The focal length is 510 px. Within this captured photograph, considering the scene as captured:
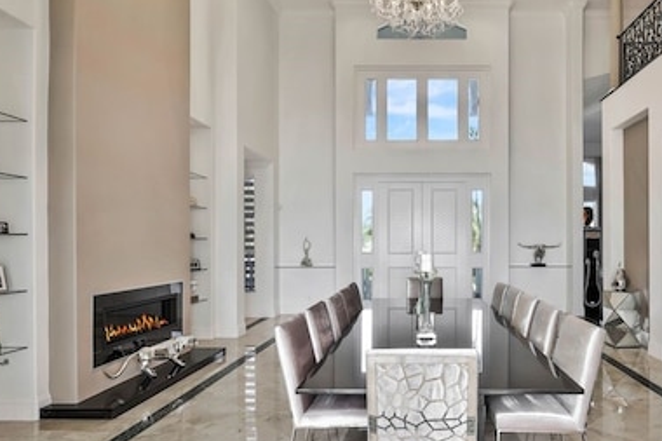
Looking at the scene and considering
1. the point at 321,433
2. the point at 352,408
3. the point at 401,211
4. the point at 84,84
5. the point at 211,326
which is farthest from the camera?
the point at 401,211

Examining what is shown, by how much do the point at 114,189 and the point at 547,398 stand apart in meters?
3.57

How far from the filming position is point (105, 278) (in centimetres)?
429

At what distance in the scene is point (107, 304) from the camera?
4297mm

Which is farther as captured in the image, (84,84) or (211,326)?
(211,326)

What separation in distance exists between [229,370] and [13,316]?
72.6 inches

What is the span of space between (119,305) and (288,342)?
7.63ft

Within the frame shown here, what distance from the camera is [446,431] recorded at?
196 cm

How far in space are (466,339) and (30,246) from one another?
308 cm

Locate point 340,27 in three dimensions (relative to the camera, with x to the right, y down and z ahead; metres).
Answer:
(0.21, -2.99, 8.21)

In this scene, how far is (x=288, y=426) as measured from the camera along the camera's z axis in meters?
3.52

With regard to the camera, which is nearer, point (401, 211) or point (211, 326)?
point (211, 326)

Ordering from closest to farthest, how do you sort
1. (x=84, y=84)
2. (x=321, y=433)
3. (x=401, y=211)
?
(x=321, y=433)
(x=84, y=84)
(x=401, y=211)

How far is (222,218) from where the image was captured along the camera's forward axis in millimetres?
6799

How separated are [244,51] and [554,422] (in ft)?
20.5

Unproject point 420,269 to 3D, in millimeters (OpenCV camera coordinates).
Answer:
(634, 340, 3462)

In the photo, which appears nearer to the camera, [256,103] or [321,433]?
[321,433]

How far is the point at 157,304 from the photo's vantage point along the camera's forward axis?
4.96 metres

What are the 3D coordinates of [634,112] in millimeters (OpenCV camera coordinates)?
(3447, -1235, 5348)

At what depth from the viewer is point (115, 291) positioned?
14.4 ft

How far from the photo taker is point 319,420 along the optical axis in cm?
259

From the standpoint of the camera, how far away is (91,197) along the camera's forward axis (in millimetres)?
4150

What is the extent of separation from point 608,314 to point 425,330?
3.74 meters
